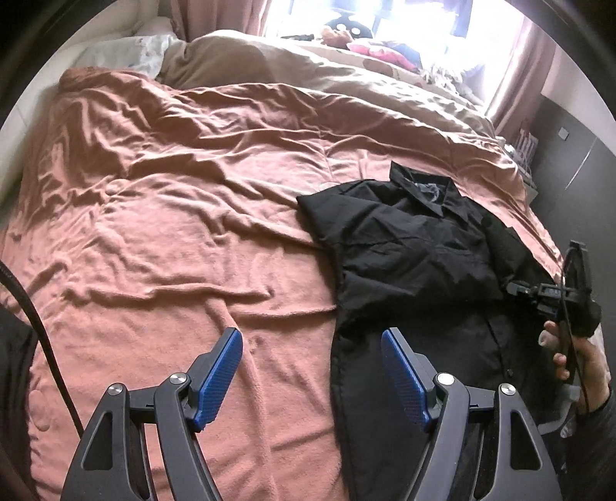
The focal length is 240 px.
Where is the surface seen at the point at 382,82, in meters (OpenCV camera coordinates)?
(0.284, -0.707, 0.674)

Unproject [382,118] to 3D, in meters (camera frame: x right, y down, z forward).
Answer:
(0.192, -0.389, 0.511)

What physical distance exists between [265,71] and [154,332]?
78.6 cm

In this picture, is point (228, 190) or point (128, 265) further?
point (228, 190)

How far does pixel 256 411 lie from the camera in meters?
0.166

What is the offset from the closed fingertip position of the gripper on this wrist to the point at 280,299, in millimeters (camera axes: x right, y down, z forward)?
(-29, -1, 106)

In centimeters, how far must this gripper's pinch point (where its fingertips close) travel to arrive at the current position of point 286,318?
9.8

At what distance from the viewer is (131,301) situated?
0.198m

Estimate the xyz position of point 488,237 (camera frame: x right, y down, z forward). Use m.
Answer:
(0.337, -0.054, 0.347)

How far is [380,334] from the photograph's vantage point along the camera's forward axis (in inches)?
8.53

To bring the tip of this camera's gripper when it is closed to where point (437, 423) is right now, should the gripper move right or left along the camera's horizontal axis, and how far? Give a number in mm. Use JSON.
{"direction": "right", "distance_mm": 39}

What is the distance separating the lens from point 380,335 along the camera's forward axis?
0.217 m

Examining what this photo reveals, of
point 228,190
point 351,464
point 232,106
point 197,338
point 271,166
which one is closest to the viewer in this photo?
point 351,464

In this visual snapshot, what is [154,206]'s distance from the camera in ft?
0.935

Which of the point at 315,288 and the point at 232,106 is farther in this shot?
the point at 232,106

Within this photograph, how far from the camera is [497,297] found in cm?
26.3

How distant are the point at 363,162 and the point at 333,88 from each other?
43.2 centimetres

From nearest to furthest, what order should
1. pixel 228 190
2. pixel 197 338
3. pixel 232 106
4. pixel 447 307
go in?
pixel 197 338 → pixel 447 307 → pixel 228 190 → pixel 232 106

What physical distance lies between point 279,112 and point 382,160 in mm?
273

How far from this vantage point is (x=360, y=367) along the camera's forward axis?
7.72 inches

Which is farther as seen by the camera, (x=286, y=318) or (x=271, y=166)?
(x=271, y=166)

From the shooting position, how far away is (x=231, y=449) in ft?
0.463

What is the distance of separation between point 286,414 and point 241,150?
0.430 meters

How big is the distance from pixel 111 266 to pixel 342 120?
1.861 ft

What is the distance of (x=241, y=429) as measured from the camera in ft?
0.506

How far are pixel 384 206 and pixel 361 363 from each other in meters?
0.220

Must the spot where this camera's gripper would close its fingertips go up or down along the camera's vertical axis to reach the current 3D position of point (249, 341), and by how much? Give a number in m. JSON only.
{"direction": "down", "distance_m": 0.034}
